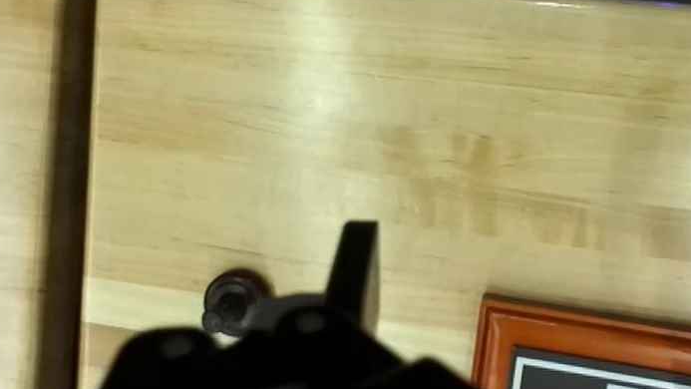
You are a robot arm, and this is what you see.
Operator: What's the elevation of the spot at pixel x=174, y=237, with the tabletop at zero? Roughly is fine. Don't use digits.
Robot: zero centimetres
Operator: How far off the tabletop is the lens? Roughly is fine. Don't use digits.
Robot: thirty-eight centimetres
